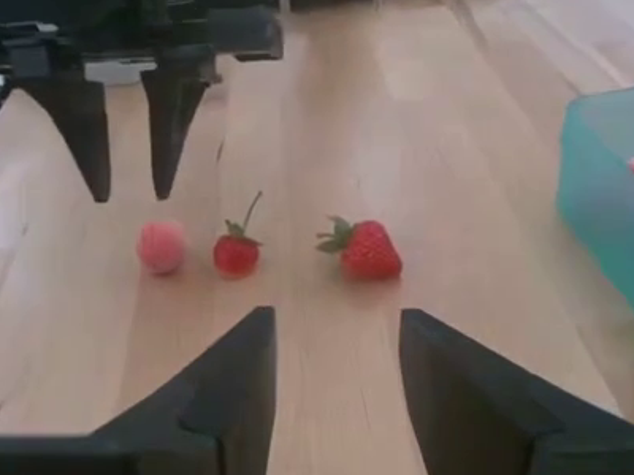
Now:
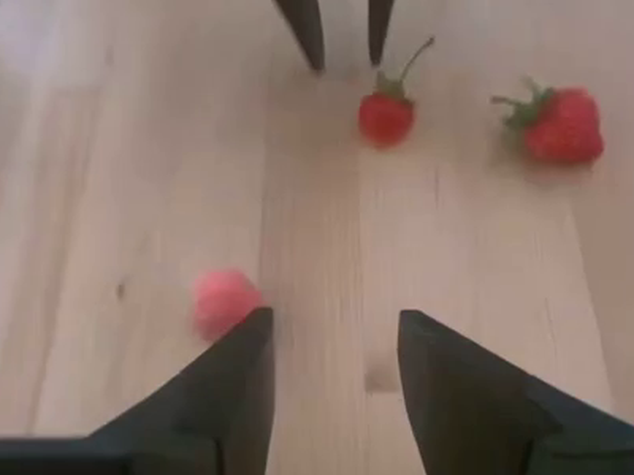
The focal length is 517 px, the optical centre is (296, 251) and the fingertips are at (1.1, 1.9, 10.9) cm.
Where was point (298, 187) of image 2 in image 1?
[163, 316]
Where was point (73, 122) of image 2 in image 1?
out of view
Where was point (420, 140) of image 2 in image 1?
[263, 274]
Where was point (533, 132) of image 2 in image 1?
[343, 254]
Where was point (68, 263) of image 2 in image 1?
out of view
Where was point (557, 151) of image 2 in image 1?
[362, 268]
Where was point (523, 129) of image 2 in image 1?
[336, 252]
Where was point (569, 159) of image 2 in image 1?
[374, 274]
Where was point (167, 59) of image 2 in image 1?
[71, 228]
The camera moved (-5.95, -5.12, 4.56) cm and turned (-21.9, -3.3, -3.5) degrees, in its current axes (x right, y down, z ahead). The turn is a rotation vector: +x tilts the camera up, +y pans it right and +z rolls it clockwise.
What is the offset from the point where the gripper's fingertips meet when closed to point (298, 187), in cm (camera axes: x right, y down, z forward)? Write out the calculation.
Match in image 1: (163, 316)
Lens distortion: small
Corrected for the turn = (163, 316) rotated by (21.9, 3.3, 3.5) degrees = (194, 108)
Parallax in x = 194 - 298 = -104 px
Pixels from centre = 194 - 296 = -102 px
Depth = (focal length × move right - pixels from centre × move ahead) / parallax = (517 × (-5.95) - (-102) × 4.56) / (-104) = (-3076.15 - (-465.12)) / (-104) = -2611.03 / (-104) = 25.1 cm
Right of the camera = (x - centre x) × depth / focal length = (298 - 296) × 25.1 / 517 = 0.1 cm
Down from the camera = (y - centre y) × depth / focal length = (187 - 251) × 25.1 / 517 = -3.1 cm
From the fingertips = (right, down, depth) - fingertips = (0.1, -3.1, 25.1) - (1.1, 1.9, 10.9) = (-1.0, -5.0, 14.2) cm
If I closed now, would that point be between the fingertips? no
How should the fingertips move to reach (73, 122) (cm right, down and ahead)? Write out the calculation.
Match in image 1: out of view, so can't triangulate
Depth ≈ 28.4 cm
Right of the camera = (x - centre x) × depth / focal length = (73 - 296) × 28.4 / 517 = -12.2 cm
Down from the camera = (y - centre y) × depth / focal length = (122 - 251) × 28.4 / 517 = -7.1 cm
From the fingertips = (right, down, depth) - fingertips = (-12.2, -7.1, 28.4) - (1.1, 1.9, 10.9) = (-13.3, -9.0, 17.5) cm
If I closed now, would that point be between the fingertips? no
